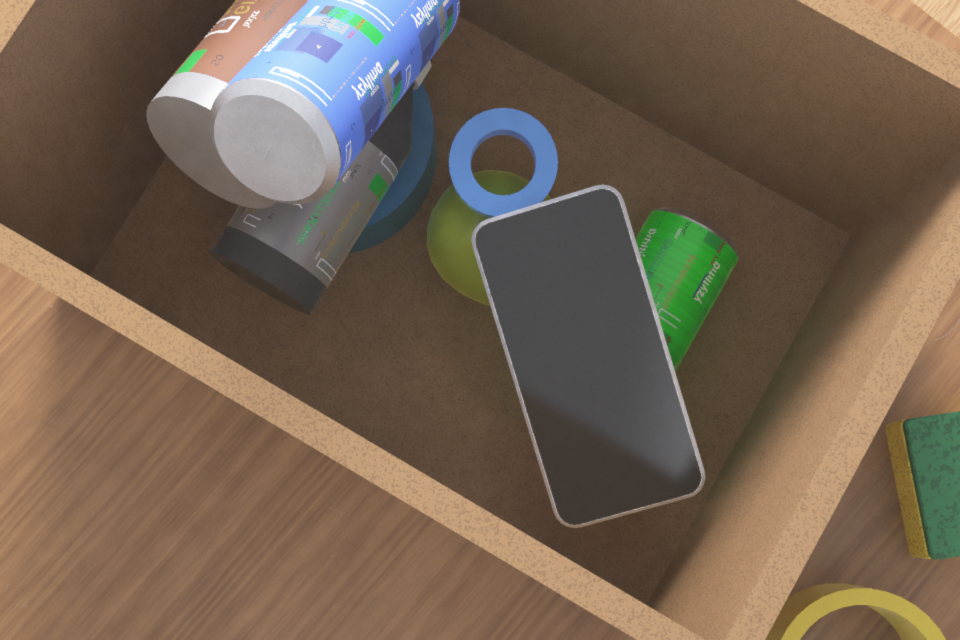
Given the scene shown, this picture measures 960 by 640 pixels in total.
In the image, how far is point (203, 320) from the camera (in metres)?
0.708

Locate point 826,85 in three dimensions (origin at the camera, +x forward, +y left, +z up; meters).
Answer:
(0.561, -0.152, 0.103)

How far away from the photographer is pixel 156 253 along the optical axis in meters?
0.714

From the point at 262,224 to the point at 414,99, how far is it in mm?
121

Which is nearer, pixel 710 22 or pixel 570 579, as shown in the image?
pixel 570 579

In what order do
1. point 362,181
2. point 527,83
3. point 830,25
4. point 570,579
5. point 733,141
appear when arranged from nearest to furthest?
point 570,579 < point 830,25 < point 362,181 < point 733,141 < point 527,83

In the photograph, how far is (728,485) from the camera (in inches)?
25.44

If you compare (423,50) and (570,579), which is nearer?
(570,579)

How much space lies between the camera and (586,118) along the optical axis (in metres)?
0.725

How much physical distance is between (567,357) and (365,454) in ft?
0.535

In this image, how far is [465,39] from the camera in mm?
732

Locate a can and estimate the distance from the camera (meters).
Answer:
[323, 91], 0.459 meters

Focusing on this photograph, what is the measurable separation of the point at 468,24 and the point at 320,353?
0.206m

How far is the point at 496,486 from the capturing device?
69.4 centimetres

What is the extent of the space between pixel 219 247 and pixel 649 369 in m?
0.214

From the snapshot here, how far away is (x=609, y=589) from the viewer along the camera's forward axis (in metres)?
0.473

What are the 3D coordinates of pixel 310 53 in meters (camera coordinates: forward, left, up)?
(0.468, 0.062, 0.097)

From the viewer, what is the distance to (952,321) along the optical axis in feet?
2.328
